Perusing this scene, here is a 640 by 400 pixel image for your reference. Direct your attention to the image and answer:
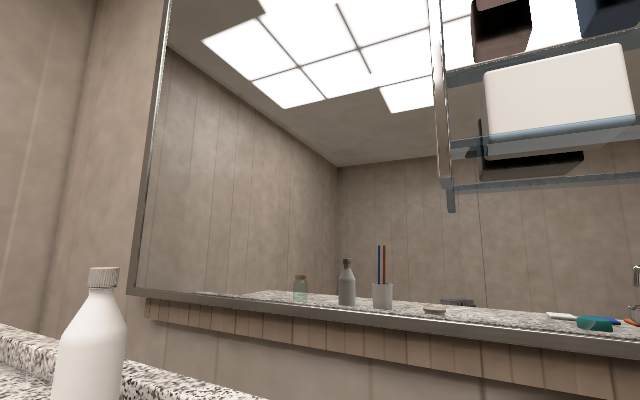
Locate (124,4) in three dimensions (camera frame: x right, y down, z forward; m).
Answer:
(-1.089, -1.089, 1.597)

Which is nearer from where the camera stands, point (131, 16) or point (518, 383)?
point (518, 383)

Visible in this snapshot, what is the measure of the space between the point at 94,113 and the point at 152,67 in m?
0.473

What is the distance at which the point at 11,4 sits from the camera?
139.8 centimetres

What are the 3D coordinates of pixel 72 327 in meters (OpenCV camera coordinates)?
(-0.294, 0.152, 0.341)

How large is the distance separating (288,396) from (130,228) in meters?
0.947

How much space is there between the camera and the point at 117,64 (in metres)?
1.518

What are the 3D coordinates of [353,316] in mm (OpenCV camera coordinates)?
(79, 273, 673)

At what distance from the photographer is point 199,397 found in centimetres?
38.5

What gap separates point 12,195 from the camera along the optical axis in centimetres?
135.8

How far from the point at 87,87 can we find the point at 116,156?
60.0 cm

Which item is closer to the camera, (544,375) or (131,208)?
(544,375)

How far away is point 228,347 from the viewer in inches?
35.78

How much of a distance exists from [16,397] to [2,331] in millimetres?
314

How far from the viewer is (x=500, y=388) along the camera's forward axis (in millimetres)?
597

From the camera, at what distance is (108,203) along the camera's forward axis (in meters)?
1.335

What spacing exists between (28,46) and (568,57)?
7.148 ft

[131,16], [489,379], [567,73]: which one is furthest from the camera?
[131,16]

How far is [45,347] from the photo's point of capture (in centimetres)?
56.9

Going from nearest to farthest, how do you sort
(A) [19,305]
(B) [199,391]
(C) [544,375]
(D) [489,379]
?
(B) [199,391] → (C) [544,375] → (D) [489,379] → (A) [19,305]

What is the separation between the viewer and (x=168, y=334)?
1.031 metres

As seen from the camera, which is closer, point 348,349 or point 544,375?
point 544,375

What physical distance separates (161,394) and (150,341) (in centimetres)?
81.3
